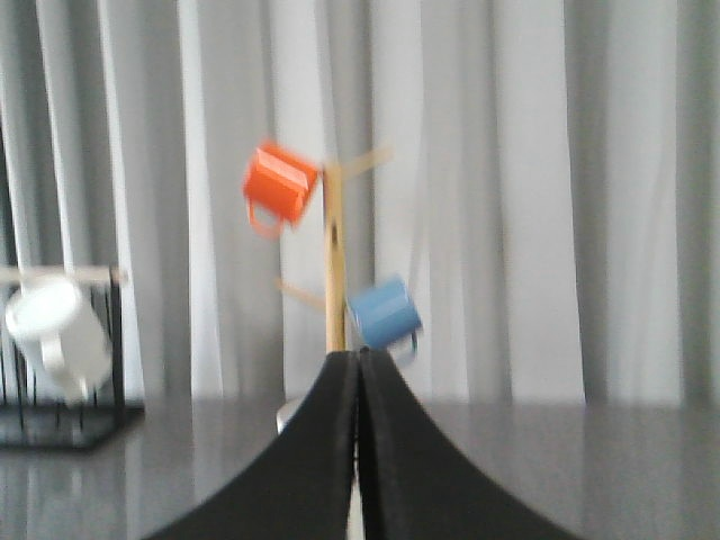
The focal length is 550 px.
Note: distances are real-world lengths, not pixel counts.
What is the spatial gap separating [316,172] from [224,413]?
336 millimetres

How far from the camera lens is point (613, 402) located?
73.0 cm

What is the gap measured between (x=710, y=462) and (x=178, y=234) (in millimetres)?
717

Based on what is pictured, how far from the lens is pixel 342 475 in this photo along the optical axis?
6.9cm

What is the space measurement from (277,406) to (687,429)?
49.1cm

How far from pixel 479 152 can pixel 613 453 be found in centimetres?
40.0

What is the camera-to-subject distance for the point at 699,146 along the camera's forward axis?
714mm

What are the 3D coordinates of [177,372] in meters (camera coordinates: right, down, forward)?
(-0.269, 0.174, 0.836)

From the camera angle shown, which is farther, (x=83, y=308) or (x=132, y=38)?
(x=132, y=38)

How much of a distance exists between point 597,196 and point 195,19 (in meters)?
0.588

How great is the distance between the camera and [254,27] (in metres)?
0.790

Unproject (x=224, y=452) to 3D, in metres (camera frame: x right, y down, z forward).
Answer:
(-0.138, 0.205, 0.582)

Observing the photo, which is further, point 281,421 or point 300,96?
point 300,96

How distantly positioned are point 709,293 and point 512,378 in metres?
0.279

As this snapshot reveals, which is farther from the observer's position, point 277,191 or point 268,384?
point 268,384

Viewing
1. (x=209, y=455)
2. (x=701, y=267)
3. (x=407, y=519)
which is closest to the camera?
(x=407, y=519)

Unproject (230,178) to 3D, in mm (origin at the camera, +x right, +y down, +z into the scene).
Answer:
(-180, -112, 793)

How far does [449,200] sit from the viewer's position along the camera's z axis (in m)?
0.749

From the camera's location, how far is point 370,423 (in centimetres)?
8.6

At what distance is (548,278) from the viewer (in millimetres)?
734

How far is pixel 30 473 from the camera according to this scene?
0.549 meters

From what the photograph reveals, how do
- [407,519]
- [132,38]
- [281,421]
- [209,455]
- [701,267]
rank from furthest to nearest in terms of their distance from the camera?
[132,38] → [701,267] → [209,455] → [281,421] → [407,519]

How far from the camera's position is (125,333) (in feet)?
2.669
